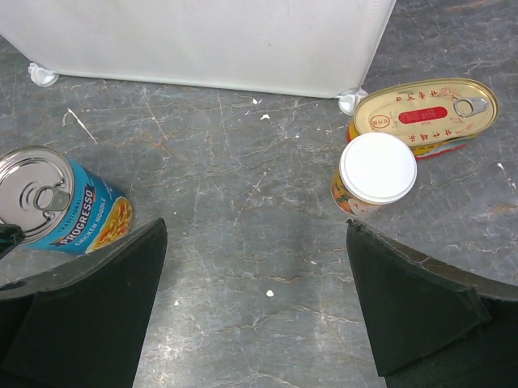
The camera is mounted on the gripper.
### Is the small white-topped can seen at column 376, row 171 narrow enough to fit in a gripper that opens to 5.9 inches?
A) No B) Yes
B

### Give the horizontal direction the small white-topped can seen at column 376, row 171 has to move in to be centred in the image.
A) left B) right
A

### Up or down: where is the oval gold tin seen at column 434, row 115 in the image relative to the tall can seen at column 67, row 209?
A) up B) down
A

### From the camera's view, to reach the small white-topped can seen at column 376, row 171, which way must the tall can seen at column 67, row 209 travel horizontally?
A) left B) right
B

